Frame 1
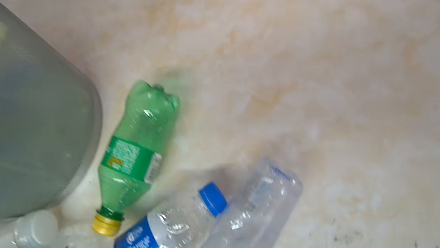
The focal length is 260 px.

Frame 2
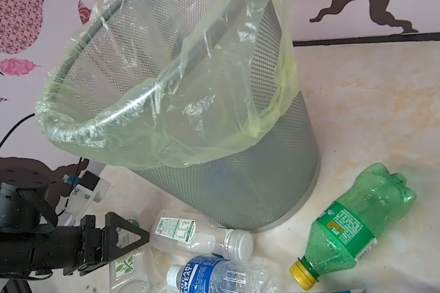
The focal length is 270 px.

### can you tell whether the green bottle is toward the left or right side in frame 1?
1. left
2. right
1

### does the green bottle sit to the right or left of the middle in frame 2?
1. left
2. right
2

